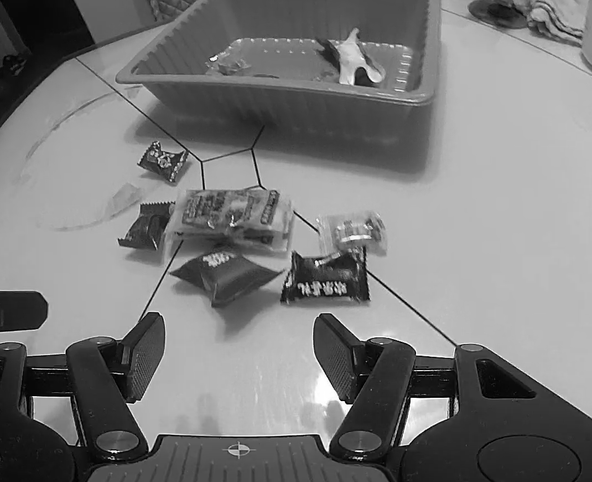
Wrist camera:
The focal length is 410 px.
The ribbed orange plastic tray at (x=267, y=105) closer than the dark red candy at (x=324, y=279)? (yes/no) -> No
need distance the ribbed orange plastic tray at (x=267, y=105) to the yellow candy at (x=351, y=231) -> I'd say 13.3 cm.
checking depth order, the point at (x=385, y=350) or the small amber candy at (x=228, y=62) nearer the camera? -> Pretty sure it's the point at (x=385, y=350).
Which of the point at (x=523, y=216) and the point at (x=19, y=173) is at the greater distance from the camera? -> The point at (x=19, y=173), by depth.
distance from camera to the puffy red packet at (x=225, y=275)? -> 24.0 cm.
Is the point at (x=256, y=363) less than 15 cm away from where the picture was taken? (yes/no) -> No
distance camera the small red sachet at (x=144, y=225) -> 28.9 cm, roughly.
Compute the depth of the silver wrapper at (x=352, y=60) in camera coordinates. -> I'd say 36.0 cm.
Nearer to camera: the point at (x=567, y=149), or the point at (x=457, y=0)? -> That's the point at (x=567, y=149).
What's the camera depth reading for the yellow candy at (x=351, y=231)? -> I'd say 27.0 cm.
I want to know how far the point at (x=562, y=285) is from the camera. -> 23.9 cm, roughly.
